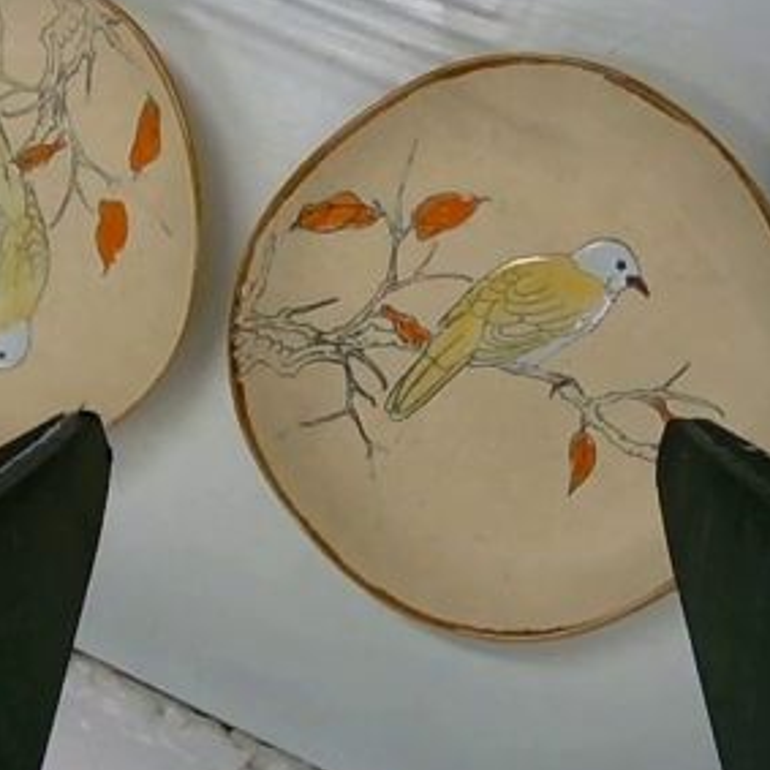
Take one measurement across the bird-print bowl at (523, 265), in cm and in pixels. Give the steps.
Real size ~ 19.6 cm
Edge pixels: (319, 544), (719, 144)
Size in pixels = sqrt((719 - 319)**2 + (544 - 144)**2) = 566 px
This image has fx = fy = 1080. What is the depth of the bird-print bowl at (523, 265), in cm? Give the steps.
Distance from the camera = focal length * real size / size in pixels = 1080 * 19.6 / 566 = 37.4 cm
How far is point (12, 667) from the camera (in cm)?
11.4
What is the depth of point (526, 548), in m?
0.376
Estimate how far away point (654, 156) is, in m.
0.372
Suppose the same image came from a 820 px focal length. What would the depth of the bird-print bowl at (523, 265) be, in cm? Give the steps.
Distance from the camera = focal length * real size / size in pixels = 820 * 19.6 / 566 = 28.4 cm
